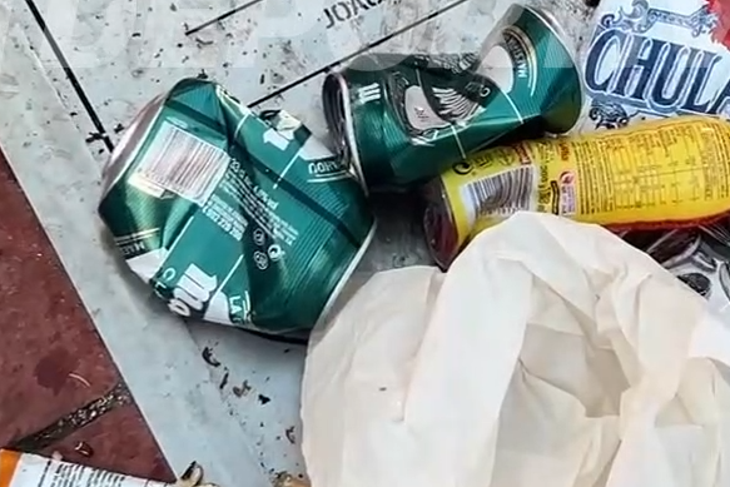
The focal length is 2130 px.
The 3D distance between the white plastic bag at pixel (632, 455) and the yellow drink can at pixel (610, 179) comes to 123 mm.
